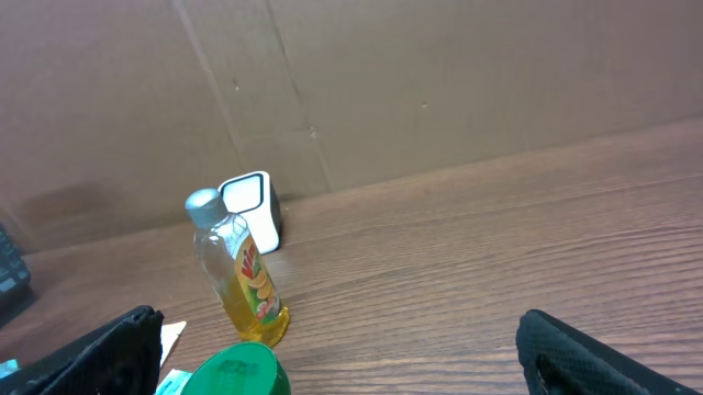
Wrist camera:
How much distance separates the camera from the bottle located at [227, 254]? Looks like 31.4 centimetres.
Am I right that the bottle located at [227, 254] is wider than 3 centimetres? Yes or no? Yes.
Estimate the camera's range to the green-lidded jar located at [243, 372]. It's roughly 22.6 centimetres from the lens.
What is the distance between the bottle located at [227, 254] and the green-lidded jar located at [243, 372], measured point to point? 11.4 centimetres or so.
